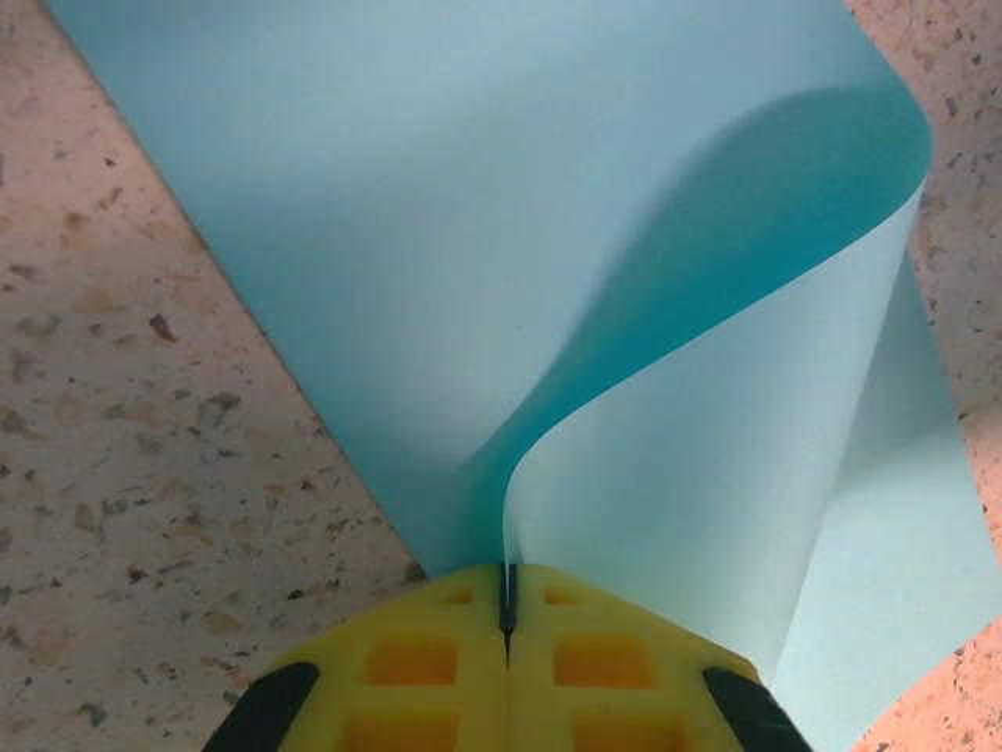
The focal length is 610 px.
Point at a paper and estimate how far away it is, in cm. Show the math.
Pixel: (565, 251)
Edges: (341, 446), (895, 76)
Size in the image = sqrt((895 - 341)^2 + (446 - 76)^2) = 666 px
Physical size ≈ 10.5 cm
Depth = focal length * physical size / size in the image = 610 * 10.5 / 666 = 9.6 cm
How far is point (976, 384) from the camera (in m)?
0.12
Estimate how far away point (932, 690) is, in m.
0.13
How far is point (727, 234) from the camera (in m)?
0.10
